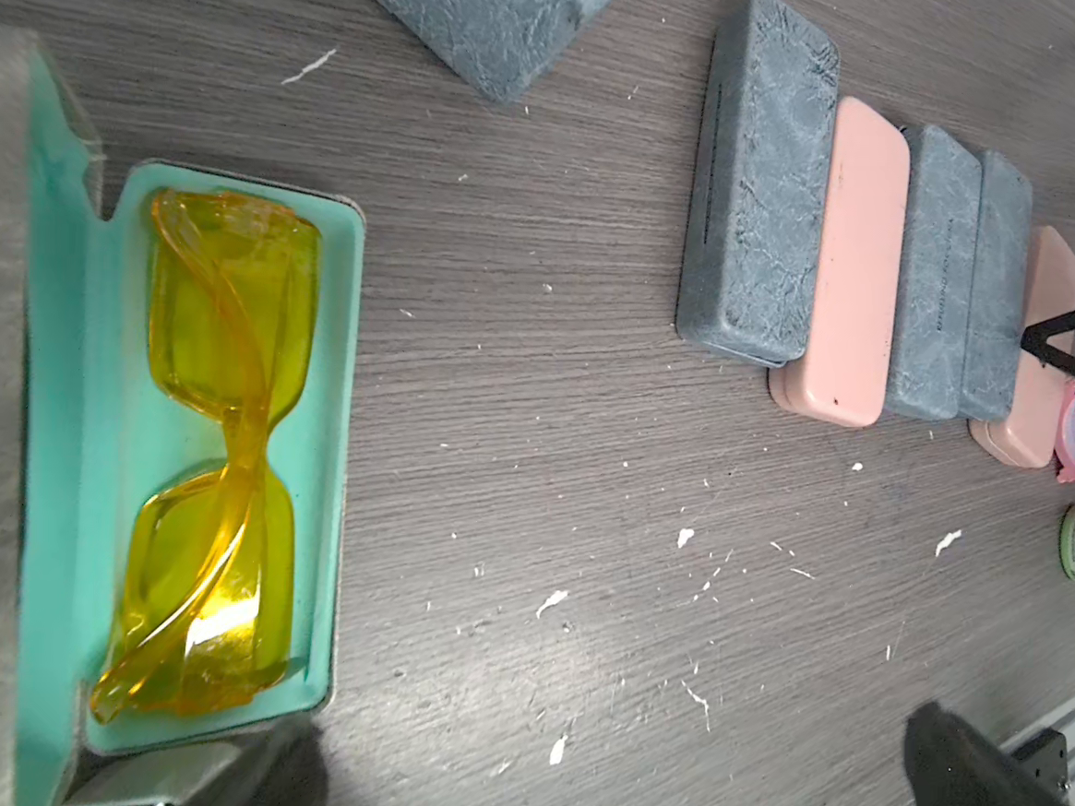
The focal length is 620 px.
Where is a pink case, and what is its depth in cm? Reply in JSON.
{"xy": [833, 384], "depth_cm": 32.3}
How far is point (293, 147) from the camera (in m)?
0.21
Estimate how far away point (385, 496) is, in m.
0.23
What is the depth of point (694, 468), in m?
0.31
